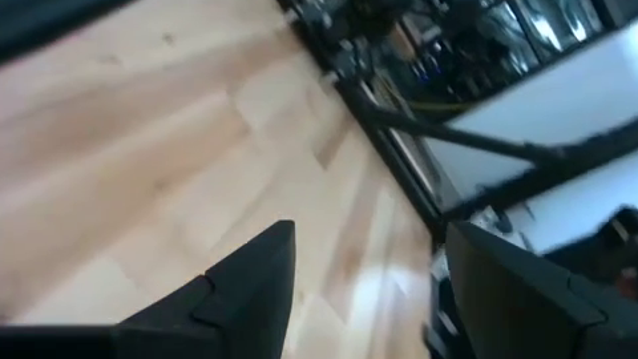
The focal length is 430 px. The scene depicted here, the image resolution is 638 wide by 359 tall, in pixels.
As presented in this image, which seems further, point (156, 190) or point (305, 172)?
point (305, 172)

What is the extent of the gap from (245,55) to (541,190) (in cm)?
48.4

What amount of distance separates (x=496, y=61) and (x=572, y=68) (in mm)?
1020

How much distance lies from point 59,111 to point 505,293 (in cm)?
24.2

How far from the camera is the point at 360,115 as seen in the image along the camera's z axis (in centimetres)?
67.3

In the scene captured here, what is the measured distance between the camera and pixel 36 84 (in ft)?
0.76

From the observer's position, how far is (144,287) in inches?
8.96

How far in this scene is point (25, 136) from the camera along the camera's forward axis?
213 millimetres

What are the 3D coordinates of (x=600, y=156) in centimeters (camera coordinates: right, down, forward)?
(40.9, -3.4, 60.6)

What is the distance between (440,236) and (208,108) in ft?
1.60

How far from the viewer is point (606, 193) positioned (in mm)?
3332

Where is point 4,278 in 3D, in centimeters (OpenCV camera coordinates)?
(-12.6, 4.0, 17.7)

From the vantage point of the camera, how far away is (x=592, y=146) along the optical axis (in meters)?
0.61

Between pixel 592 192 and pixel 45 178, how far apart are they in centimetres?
396.9

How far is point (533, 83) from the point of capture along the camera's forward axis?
4.08m

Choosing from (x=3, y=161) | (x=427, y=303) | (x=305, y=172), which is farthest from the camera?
(x=427, y=303)

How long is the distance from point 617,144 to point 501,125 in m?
3.87

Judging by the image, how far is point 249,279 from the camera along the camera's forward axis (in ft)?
0.24

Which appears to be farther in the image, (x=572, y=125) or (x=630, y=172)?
(x=572, y=125)

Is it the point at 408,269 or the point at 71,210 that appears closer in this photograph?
the point at 71,210

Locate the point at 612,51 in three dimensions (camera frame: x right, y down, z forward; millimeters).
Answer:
(2736, -1196, 3853)

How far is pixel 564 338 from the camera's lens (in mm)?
61

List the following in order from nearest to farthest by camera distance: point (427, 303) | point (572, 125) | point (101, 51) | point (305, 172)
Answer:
point (101, 51), point (305, 172), point (427, 303), point (572, 125)
